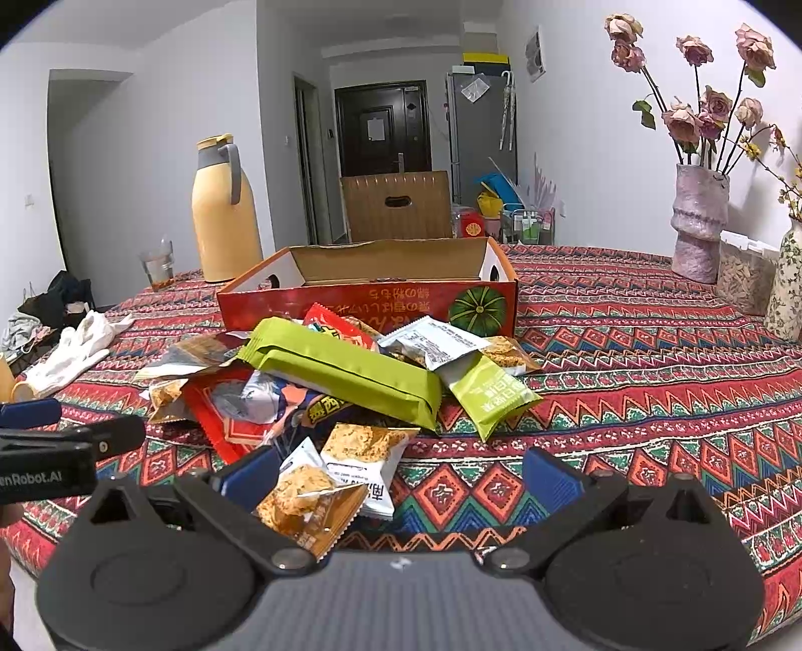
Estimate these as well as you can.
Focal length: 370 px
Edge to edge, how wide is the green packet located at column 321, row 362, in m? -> Approximately 0.040m
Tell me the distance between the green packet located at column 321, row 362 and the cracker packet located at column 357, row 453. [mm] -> Approximately 68mm
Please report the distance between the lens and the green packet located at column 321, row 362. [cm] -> Approximately 24.7cm
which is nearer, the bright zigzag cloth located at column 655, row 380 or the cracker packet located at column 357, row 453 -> The cracker packet
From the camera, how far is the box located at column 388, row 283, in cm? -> Approximately 35.4cm
